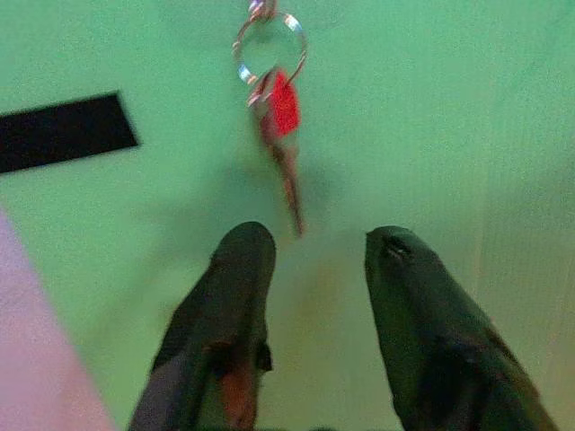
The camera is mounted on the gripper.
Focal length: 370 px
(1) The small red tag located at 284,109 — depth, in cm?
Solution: Around 10.7 centimetres.
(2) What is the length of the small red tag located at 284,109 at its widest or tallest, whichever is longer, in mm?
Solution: Around 18 millimetres.
